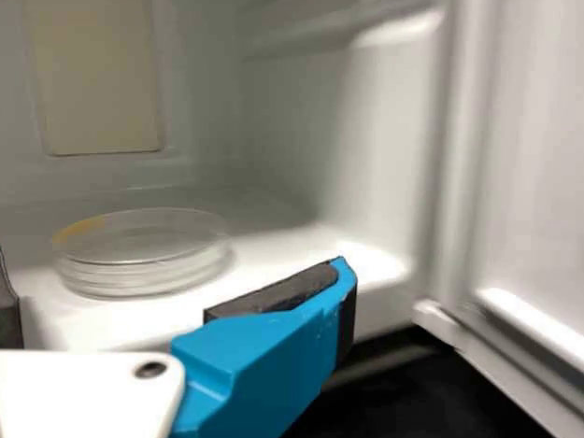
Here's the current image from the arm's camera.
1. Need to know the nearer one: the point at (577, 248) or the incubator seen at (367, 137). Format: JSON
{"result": "point at (577, 248)"}
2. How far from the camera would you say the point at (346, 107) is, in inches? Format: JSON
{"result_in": 11}
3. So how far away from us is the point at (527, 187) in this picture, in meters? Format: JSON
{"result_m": 0.18}
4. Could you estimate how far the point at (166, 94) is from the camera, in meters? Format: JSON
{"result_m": 0.41}
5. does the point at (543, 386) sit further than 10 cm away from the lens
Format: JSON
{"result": true}
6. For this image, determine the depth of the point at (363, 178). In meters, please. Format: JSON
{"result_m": 0.27}
